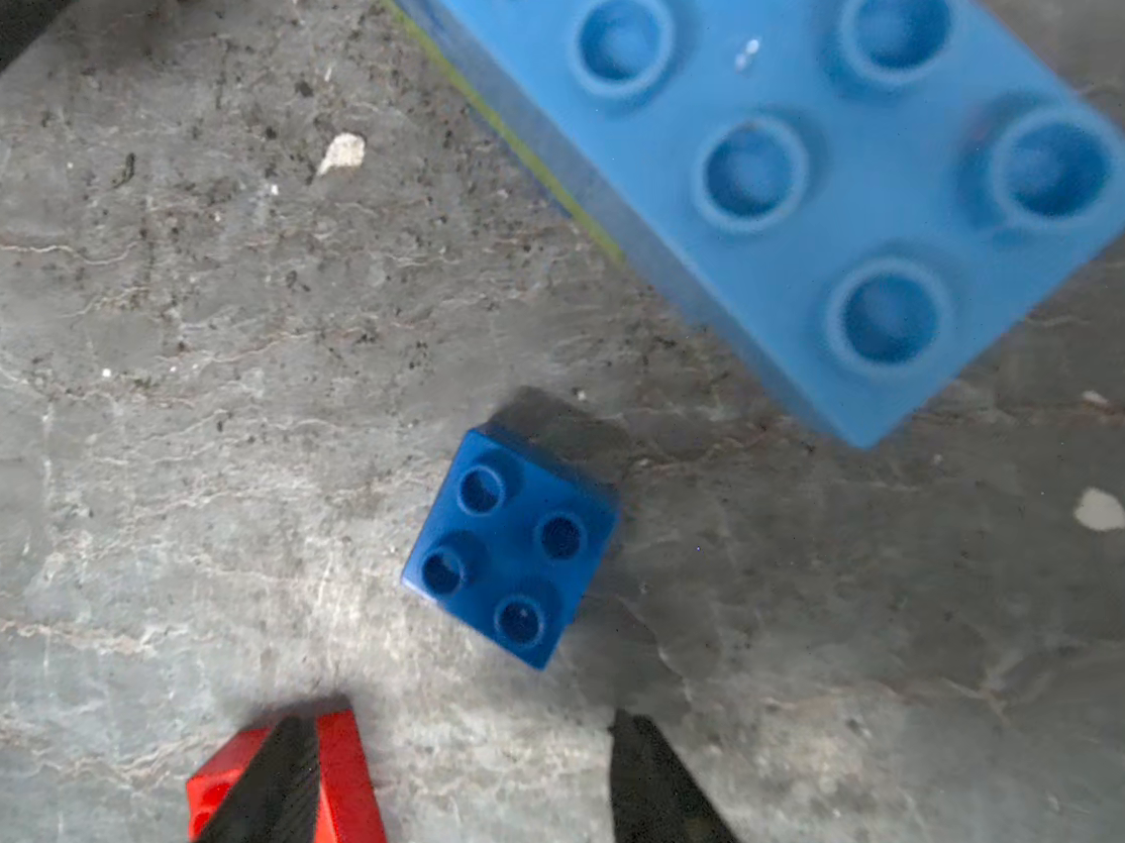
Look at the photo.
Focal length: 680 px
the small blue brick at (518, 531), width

About 32 mm.

